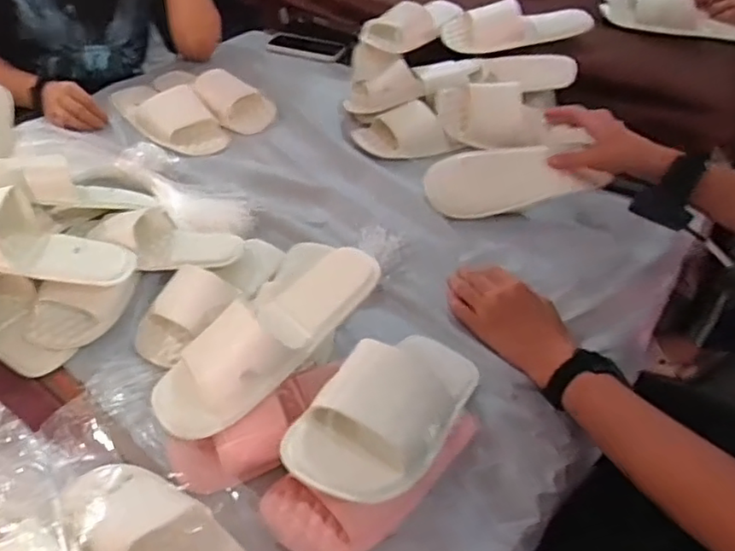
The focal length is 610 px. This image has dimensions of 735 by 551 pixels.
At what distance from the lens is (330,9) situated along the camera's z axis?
4.050 ft

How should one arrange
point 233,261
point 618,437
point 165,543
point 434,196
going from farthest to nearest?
point 434,196, point 233,261, point 618,437, point 165,543

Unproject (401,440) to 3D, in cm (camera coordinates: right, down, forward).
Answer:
(2.6, 14.1, 53.3)

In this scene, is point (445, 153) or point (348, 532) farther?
point (445, 153)

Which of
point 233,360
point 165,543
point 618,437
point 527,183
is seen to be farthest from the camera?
point 527,183

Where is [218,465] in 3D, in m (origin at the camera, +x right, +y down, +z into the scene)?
(-0.141, 0.178, 0.559)

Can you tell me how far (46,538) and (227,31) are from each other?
1.484 meters

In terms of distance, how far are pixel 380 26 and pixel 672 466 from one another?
2.662 feet

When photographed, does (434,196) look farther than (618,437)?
Yes

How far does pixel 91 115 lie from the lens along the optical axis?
95.2 centimetres

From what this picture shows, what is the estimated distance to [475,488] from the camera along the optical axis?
61.0 centimetres

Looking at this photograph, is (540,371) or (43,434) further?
(540,371)

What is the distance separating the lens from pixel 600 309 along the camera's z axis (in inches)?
32.47

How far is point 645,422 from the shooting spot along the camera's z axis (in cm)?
61.9

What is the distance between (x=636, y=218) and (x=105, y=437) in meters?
0.689

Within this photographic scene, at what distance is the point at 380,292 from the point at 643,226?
0.345m

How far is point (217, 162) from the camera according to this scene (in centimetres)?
89.3

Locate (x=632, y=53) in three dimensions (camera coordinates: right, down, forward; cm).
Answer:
(44.4, -38.3, 115.9)

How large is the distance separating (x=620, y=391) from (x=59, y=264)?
0.589 meters

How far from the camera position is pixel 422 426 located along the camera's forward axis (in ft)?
1.801

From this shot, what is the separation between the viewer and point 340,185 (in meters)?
0.903

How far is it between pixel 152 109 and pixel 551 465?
788mm

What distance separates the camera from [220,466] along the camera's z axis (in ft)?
1.820
